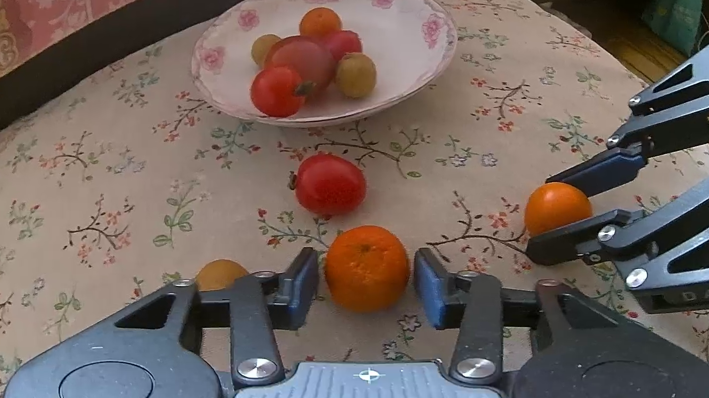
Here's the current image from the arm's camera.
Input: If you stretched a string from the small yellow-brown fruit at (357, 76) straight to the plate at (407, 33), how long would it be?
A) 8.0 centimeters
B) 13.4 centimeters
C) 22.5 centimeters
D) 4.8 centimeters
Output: A) 8.0 centimeters
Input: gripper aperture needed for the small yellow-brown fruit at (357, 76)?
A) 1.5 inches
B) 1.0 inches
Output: B) 1.0 inches
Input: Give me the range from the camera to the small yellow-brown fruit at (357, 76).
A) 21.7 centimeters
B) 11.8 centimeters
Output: A) 21.7 centimeters
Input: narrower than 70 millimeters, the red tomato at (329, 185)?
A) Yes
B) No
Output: A) Yes
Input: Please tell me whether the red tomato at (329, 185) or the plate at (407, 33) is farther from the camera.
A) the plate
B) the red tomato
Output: A) the plate
